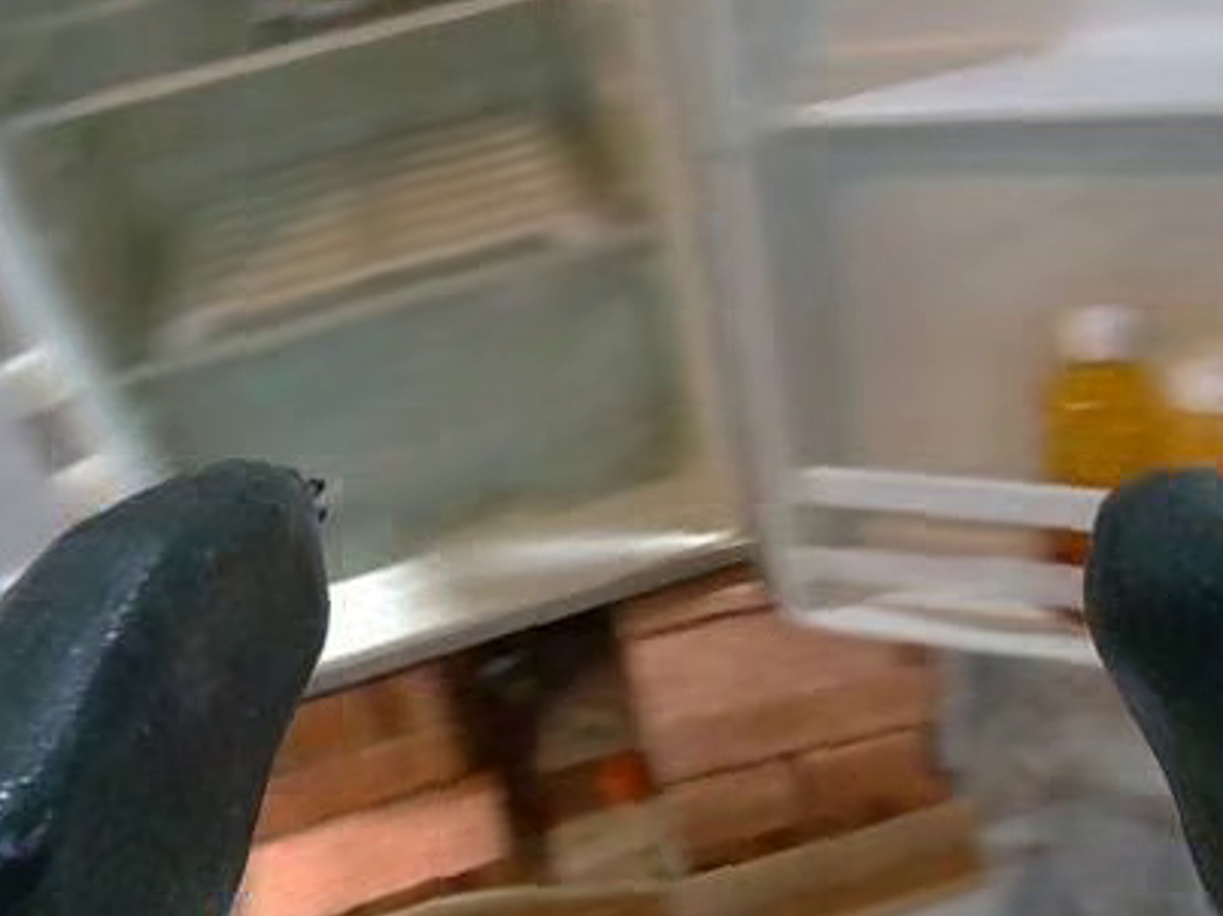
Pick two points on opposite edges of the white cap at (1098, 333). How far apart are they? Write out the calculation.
Physical size ~ 4.0 cm
Opposite edges: (1057, 333), (1139, 333)
Size in pixels = 1139 - 1057 = 82 px
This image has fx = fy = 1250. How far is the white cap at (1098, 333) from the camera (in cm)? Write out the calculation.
Distance from the camera = focal length * physical size / size in pixels = 1250 * 4.0 / 82 = 61.0 cm
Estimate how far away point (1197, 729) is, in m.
0.09
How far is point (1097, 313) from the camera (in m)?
0.64
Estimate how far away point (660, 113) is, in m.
0.77
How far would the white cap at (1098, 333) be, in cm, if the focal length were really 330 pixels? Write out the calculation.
Distance from the camera = focal length * physical size / size in pixels = 330 * 4.0 / 82 = 16.1 cm
